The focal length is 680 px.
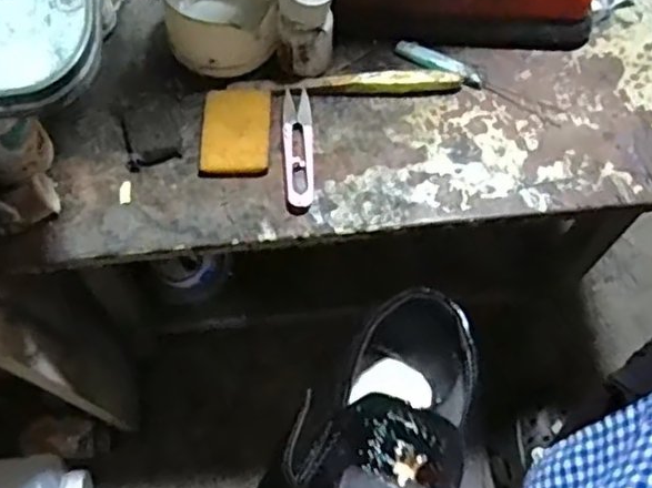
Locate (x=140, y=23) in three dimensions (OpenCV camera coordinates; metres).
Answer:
(-0.156, -0.184, 0.564)

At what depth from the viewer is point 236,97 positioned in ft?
1.712

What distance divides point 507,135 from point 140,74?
292 mm

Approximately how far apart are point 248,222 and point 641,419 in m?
0.280

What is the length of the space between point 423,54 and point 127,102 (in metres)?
0.237

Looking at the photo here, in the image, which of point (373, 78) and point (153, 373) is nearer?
point (373, 78)

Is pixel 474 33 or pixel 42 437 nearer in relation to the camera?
pixel 474 33

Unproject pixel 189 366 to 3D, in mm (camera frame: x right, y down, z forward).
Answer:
(-163, 145, 795)

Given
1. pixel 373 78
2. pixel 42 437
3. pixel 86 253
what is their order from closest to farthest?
pixel 86 253
pixel 373 78
pixel 42 437

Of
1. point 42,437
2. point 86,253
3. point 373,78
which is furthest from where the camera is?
point 42,437

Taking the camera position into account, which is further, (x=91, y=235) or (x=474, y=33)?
(x=474, y=33)

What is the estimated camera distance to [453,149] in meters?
0.519

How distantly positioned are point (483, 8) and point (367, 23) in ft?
0.299

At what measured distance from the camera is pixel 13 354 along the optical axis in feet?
1.643

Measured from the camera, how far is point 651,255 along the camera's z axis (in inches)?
36.27

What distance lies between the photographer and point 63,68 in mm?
308

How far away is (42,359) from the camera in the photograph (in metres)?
0.549

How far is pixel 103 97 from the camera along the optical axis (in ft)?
1.739

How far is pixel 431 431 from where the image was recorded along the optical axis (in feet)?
1.060

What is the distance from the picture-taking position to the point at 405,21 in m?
0.554

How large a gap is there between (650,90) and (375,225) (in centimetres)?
24.6

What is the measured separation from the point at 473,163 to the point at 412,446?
0.257 metres

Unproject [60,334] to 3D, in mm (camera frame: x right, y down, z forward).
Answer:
(-234, 79, 585)
